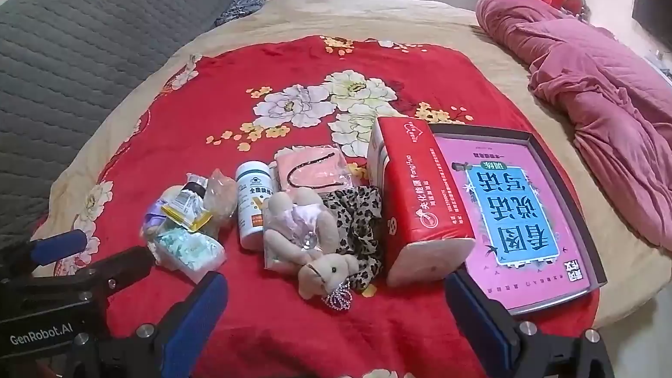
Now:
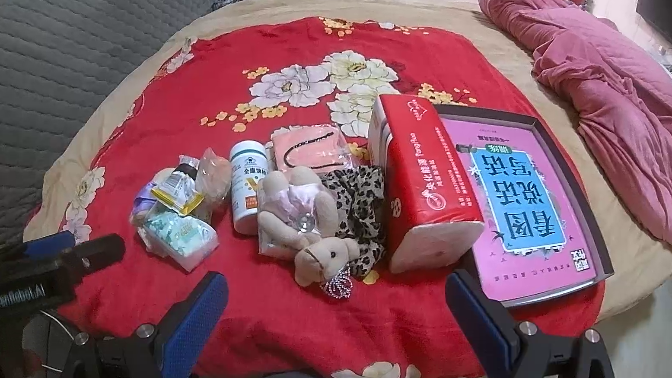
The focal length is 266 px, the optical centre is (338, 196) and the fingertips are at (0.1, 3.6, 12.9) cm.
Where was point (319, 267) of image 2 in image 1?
[320, 281]
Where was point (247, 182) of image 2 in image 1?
[253, 201]
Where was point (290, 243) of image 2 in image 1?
[294, 259]
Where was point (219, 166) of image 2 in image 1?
[226, 185]
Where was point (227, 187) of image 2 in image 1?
[233, 206]
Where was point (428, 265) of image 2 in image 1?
[424, 279]
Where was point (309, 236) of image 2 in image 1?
[311, 252]
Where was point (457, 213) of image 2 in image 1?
[449, 230]
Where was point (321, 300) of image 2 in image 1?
[323, 312]
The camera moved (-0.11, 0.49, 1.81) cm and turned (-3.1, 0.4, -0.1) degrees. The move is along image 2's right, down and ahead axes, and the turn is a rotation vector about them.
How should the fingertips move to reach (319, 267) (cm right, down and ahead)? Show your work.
Same point in image 1: (320, 281)
Lens distortion: small
Without the rotation = (320, 281) rotated by (3.1, -0.4, 0.1) degrees = (318, 265)
Disparity in y = 265 - 267 = -2 px, too small to triangulate
Depth ≈ 20.9 cm
Right of the camera ≈ -1.6 cm
Down from the camera ≈ 5.8 cm
Offset = (right, down, depth) - fingertips = (-1.6, 5.8, 20.9) - (0.1, 3.6, 12.9) = (-1.7, 2.2, 8.0) cm
Between the fingers? no
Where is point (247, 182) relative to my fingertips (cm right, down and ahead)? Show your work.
Same point in image 1: (253, 201)
Lens distortion: small
Without the rotation = (253, 201) rotated by (3.1, -0.4, 0.1) degrees = (251, 186)
Disparity in x = 251 - 247 = 4 px, too small to triangulate
Depth ≈ 27.4 cm
Right of the camera ≈ -9.8 cm
Down from the camera ≈ -1.5 cm
Offset = (right, down, depth) - fingertips = (-9.8, -1.5, 27.4) - (0.1, 3.6, 12.9) = (-9.9, -5.1, 14.5) cm
Between the fingers? no
